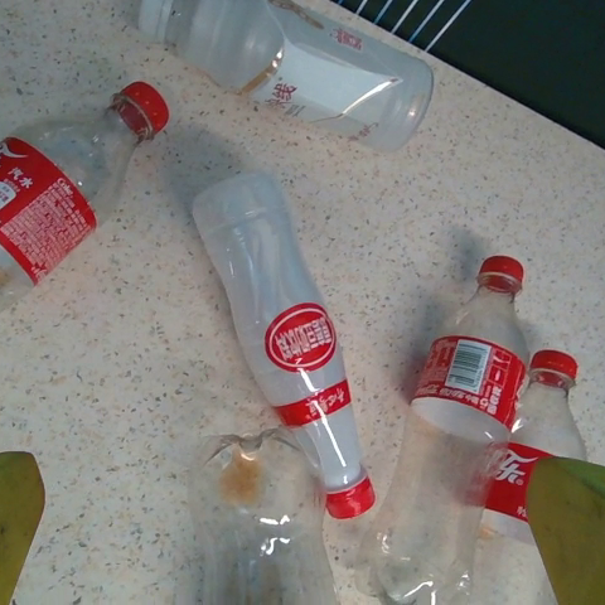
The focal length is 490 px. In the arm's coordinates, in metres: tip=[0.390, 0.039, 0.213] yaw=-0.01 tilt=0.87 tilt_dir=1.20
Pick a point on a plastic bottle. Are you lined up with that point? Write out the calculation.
Plastic bottle: at (285, 330)
Where the gripper would land, going straight down: (145, 469)
Error right in the picture ≈ 0.059 m
Error up in the picture ≈ 0.072 m
Picture right, in the arm's axes = (cos(yaw), sin(yaw)) = (cos(-0.01), sin(-0.01)) = (1.000, -0.010)
Picture up, in the arm's axes = (-sin(yaw), cos(yaw)) = (0.010, 1.000)
Move = error right · picture right + error up · picture up = 0.059 · (1.000, -0.010) + 0.072 · (0.010, 1.000) = (0.060, 0.071) m
Goal = tip + move = (0.390, 0.039) + (0.060, 0.071) = (0.450, 0.110) m
Length of the move = √(0.060² + 0.071²) = 0.093 m
Lined up (within 0.02 m)? 0.093 ≥ 0.02, so no
